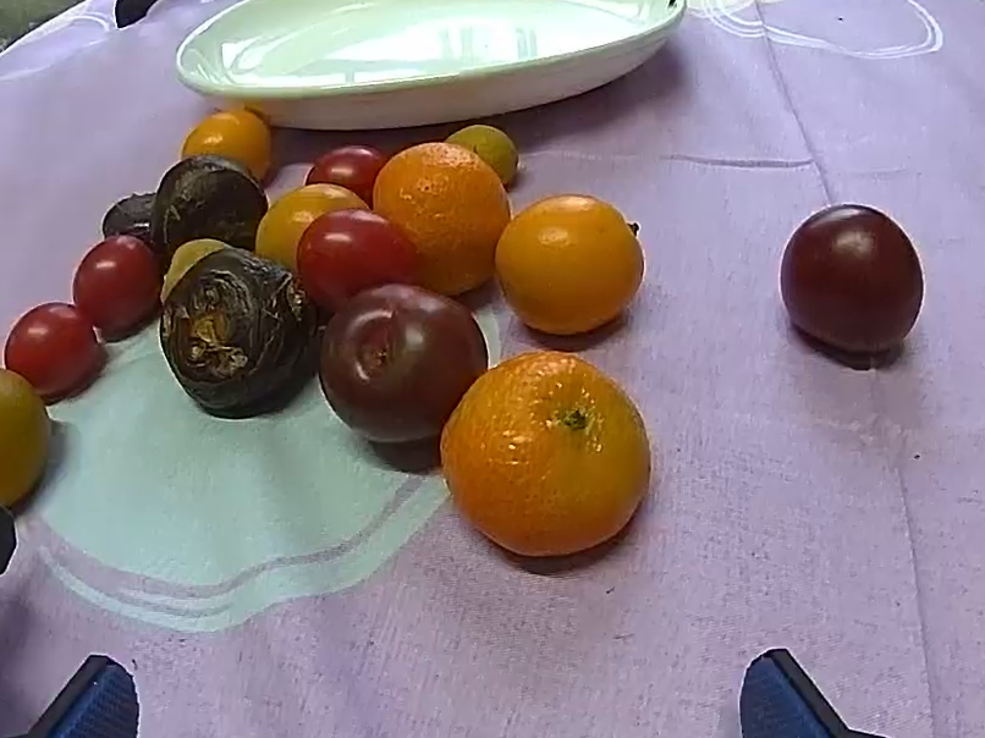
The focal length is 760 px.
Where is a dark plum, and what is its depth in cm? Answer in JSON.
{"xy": [403, 363], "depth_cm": 16.3}
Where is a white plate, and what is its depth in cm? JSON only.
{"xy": [428, 39], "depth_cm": 36.2}
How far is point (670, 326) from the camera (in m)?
0.203
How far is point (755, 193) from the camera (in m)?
0.242
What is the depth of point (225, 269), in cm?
19.4
